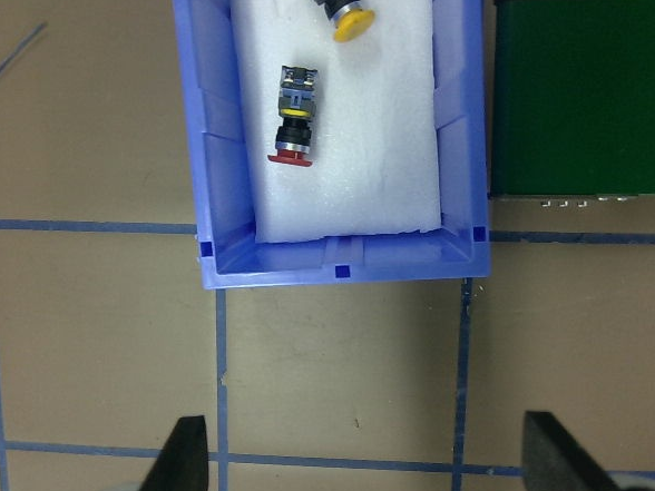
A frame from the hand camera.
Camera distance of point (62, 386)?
Somewhere near 51.7 cm.
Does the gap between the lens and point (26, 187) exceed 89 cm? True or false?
False.
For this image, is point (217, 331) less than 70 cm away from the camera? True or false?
True.
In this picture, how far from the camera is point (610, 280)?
The depth is 48.5 cm.
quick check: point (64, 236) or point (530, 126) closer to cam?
Should be point (530, 126).
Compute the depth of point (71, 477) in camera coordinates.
About 53.3 cm.
